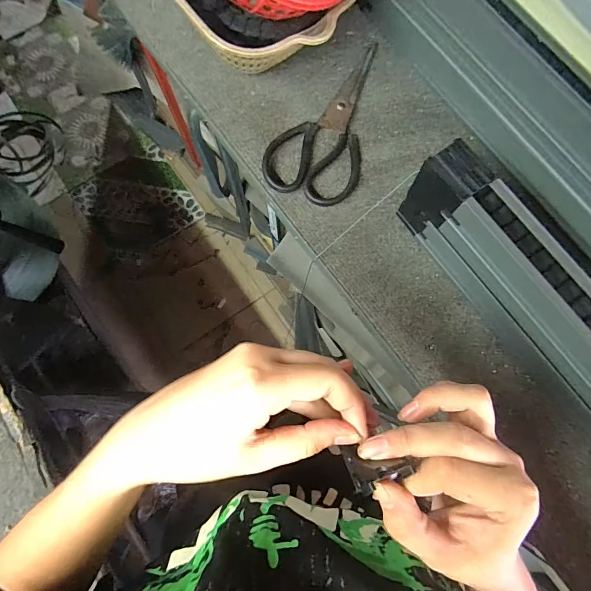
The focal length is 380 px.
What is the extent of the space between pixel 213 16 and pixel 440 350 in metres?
0.422

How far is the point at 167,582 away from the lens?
24.8cm

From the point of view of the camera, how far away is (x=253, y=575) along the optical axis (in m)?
0.217

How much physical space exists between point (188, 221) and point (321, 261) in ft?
4.474

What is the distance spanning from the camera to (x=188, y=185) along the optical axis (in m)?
1.636

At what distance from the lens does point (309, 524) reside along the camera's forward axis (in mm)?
257

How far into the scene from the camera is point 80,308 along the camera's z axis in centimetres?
136.7

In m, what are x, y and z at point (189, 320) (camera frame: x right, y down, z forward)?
(-0.426, 0.103, 1.505)

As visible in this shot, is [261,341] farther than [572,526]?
Yes

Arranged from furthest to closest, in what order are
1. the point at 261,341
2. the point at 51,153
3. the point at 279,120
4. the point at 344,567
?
the point at 51,153, the point at 261,341, the point at 279,120, the point at 344,567

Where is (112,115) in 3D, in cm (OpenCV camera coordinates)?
(-88.1, -86.6, 180.0)

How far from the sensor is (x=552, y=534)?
0.343 m

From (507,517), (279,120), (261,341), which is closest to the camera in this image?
(507,517)

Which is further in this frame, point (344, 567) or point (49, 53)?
point (49, 53)

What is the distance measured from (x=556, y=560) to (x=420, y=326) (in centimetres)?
23.8

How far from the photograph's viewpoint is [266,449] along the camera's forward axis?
0.196 m

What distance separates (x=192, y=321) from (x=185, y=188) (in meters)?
0.605

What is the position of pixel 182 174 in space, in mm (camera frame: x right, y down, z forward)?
(-500, -533, 1652)

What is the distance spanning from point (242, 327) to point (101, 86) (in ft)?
3.708

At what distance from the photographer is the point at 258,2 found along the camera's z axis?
0.342 meters

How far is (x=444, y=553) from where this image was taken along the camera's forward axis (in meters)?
0.194

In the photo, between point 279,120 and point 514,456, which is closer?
point 514,456

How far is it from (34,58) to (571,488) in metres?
2.570
